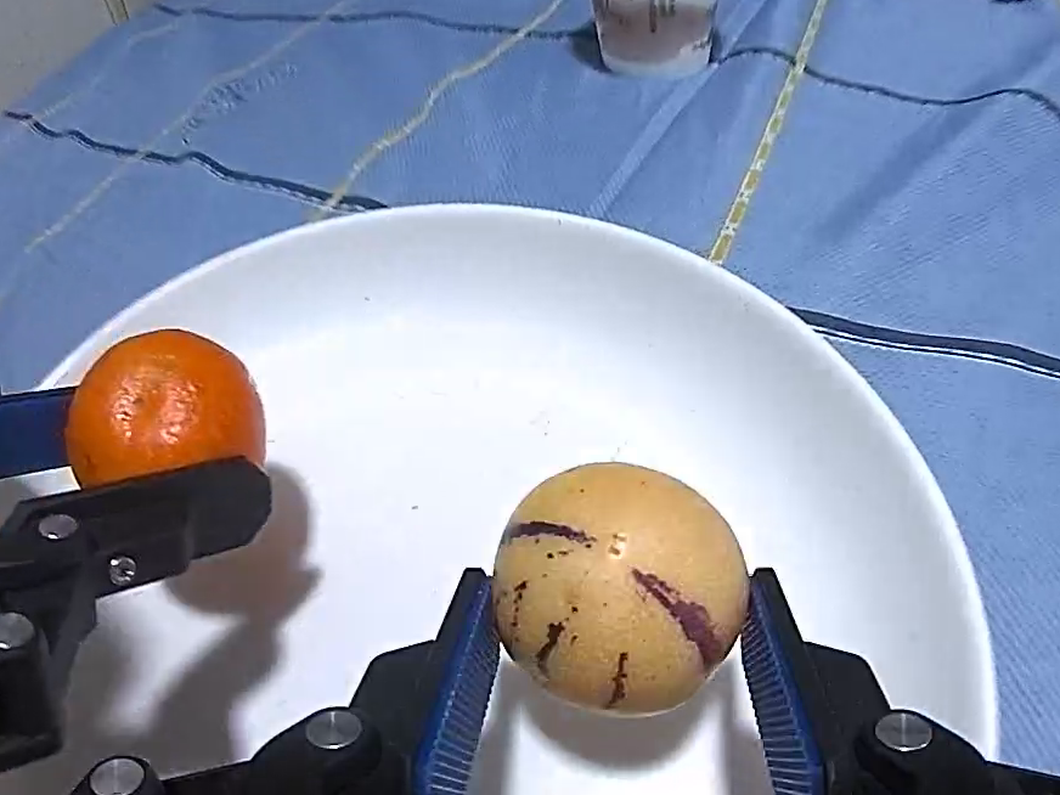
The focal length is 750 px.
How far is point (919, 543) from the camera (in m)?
0.142
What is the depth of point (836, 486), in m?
0.159
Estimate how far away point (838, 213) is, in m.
0.257
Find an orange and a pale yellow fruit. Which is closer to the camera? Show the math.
Orange: at (168, 398), depth ≈ 12.6 cm
Pale yellow fruit: at (620, 579), depth ≈ 9.9 cm
Depths: 9.9 < 12.6
Closer to the camera: pale yellow fruit
